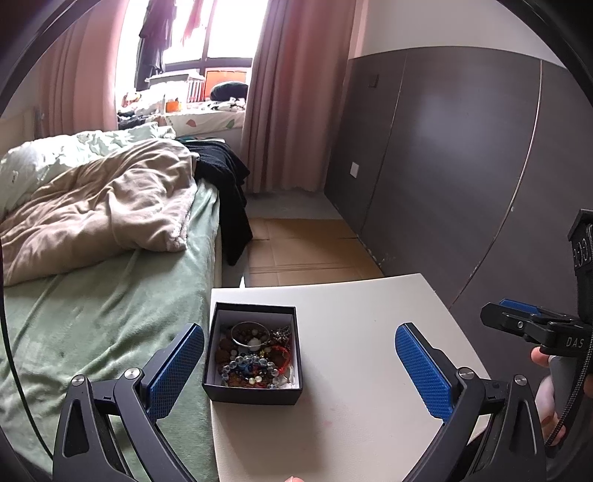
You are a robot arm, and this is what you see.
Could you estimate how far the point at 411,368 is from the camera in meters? Looks like 0.09 m.
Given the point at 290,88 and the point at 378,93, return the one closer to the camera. That would be the point at 378,93.
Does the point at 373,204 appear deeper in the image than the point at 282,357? yes
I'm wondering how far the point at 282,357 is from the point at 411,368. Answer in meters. Roughly 0.21 m.
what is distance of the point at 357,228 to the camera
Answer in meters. Estimated at 1.41 m.
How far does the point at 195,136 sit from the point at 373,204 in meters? approx 1.32 m
